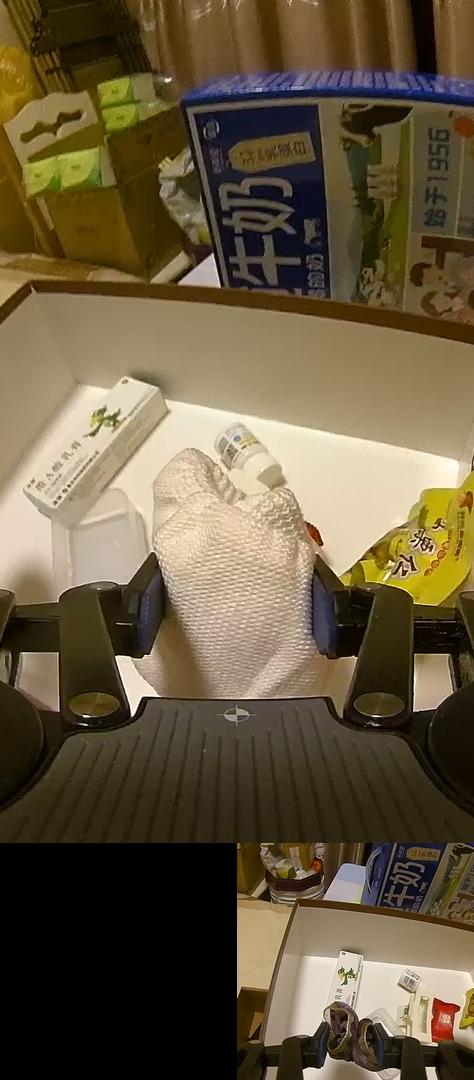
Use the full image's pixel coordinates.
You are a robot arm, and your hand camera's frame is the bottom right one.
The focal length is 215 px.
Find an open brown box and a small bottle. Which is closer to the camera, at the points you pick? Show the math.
Open brown box: pixel (395, 912), depth ≈ 28.5 cm
Small bottle: pixel (411, 980), depth ≈ 33.1 cm
Comparison: 28.5 < 33.1
Answer: open brown box
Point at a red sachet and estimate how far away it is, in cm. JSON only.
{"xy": [444, 1023], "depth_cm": 29.6}
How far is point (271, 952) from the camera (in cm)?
70.9
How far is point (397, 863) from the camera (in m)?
0.301
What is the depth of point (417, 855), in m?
0.290
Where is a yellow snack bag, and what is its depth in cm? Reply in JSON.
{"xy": [471, 1006], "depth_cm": 32.3}
